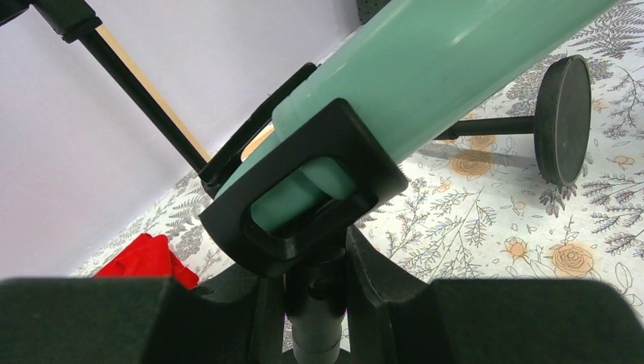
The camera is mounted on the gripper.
The distance from the camera to the surface at 407,346 is 51 mm.
The distance from the camera to the stand at 562,121 is 253 mm.
The distance from the camera to the surface at 377,103 is 69 mm.
The distance from the camera to the surface at 303,89 is 75 mm.
